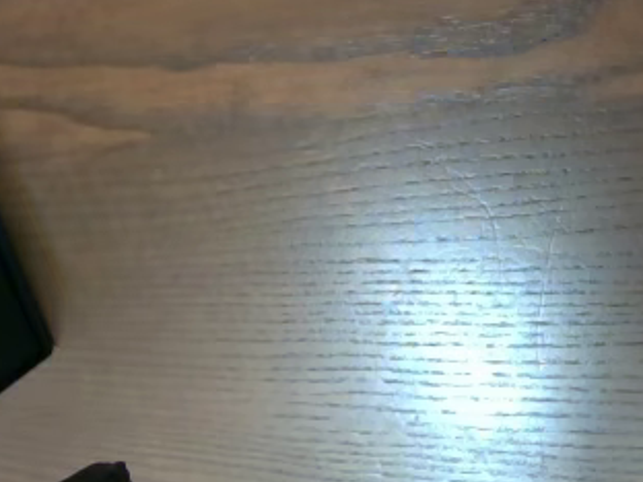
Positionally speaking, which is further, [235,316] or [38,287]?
[38,287]

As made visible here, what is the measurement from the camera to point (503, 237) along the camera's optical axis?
0.193 m

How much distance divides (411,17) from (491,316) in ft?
0.301

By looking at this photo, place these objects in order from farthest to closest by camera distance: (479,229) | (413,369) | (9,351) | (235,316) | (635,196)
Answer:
(9,351) → (235,316) → (413,369) → (479,229) → (635,196)

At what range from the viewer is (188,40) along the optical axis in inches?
8.34

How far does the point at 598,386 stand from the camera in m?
0.198

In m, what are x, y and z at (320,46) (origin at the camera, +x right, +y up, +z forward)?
(0.001, 0.055, 0.195)

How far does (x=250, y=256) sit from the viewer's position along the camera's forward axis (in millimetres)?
233

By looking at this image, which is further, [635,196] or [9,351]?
[9,351]

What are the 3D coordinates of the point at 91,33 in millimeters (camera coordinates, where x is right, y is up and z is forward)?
(-71, 65, 225)

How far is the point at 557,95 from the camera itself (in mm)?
173

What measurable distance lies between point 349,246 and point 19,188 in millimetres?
130

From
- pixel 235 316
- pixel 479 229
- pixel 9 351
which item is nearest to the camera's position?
pixel 479 229

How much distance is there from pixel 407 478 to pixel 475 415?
4.2 cm

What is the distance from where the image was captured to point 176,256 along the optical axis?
0.808ft

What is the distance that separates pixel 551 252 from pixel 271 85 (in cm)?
9.7

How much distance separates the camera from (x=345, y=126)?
201 millimetres

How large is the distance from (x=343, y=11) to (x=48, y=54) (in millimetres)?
105

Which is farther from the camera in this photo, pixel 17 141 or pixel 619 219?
pixel 17 141

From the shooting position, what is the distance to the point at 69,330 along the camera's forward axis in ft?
0.931

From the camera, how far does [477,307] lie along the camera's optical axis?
8.09 inches

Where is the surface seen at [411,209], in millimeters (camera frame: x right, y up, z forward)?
(28, 10, 202)

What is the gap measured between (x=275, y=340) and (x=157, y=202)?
0.063m
